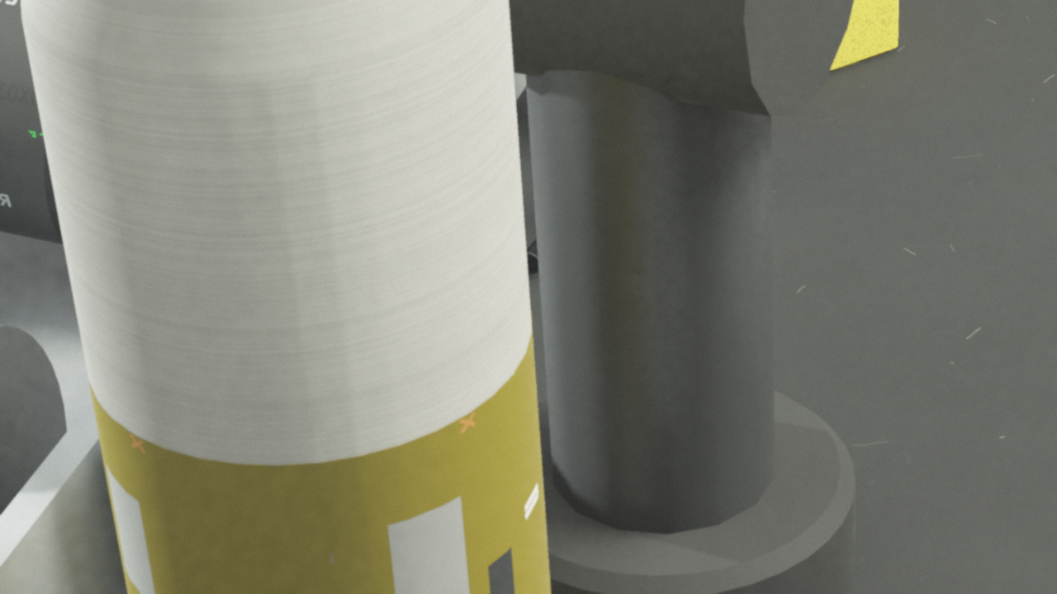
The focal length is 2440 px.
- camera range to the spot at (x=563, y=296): 595 millimeters.
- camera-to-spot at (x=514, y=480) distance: 478 millimeters.
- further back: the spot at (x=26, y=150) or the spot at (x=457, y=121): The spot at (x=26, y=150).
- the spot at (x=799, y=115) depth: 886 millimeters.
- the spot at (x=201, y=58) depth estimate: 406 millimeters.
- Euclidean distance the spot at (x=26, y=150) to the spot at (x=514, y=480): 317 millimeters.
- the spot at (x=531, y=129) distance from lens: 584 millimeters.
